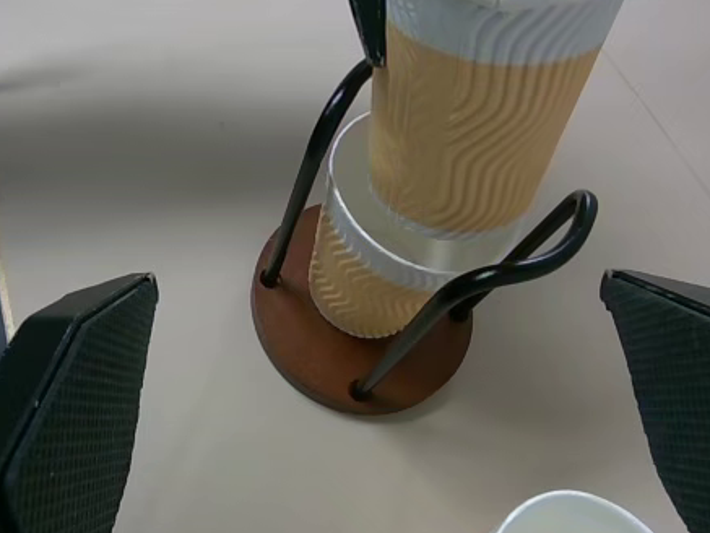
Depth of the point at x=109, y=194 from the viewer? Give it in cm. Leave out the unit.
29.9

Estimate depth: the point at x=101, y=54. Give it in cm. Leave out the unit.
33.4

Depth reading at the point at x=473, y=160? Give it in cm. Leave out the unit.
17.8

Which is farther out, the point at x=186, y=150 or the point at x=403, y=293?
point at x=186, y=150

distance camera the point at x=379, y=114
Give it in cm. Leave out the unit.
19.0

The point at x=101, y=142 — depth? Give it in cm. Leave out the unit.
31.1

